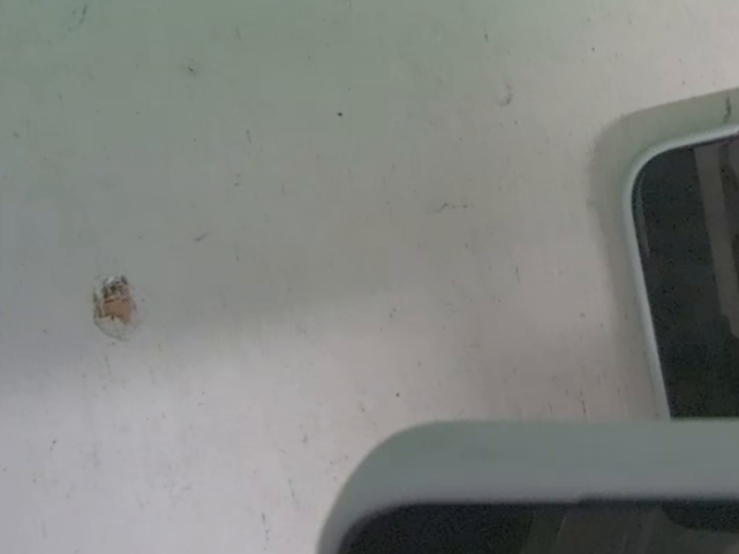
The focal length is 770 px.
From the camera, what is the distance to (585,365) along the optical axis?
0.600 ft

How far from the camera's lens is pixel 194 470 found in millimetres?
205

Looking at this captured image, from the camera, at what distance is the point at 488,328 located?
0.19 metres

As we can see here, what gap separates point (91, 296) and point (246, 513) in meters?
0.06

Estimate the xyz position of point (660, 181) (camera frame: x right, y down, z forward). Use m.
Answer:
(0.065, -0.019, 0.164)

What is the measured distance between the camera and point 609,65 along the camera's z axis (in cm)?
17.1

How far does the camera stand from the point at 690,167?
0.16 m

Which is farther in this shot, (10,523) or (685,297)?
(10,523)

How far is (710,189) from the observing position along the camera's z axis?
0.16 m

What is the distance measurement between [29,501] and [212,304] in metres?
0.06

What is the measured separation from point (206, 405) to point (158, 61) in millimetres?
74

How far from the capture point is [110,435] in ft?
0.68

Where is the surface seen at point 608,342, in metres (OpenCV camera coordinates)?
(0.057, 0.015, 0.181)

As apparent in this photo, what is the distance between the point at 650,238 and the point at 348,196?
7.0 centimetres

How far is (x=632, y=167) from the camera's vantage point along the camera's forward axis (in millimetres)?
166

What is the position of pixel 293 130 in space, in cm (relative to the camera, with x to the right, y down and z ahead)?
(-1.5, -3.2, 18.8)

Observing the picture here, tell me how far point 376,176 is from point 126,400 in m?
0.07

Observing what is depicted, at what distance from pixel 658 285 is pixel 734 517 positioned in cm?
10.8

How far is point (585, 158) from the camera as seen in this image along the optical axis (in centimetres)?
17.6
